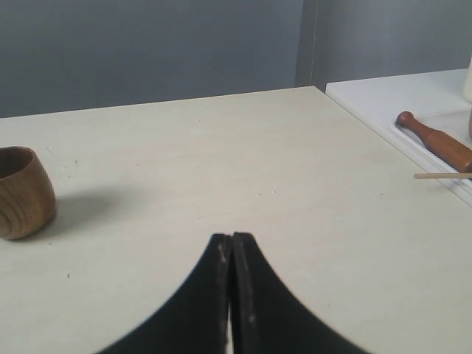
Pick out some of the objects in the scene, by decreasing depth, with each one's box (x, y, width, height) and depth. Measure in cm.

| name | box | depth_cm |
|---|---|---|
| white tray | [389, 110, 83, 96] | 55.4 |
| brown wooden pestle | [396, 111, 76, 62] | 44.4 |
| thin wooden stick | [414, 173, 58, 6] | 42.8 |
| brown wooden bowl | [0, 147, 56, 93] | 34.9 |

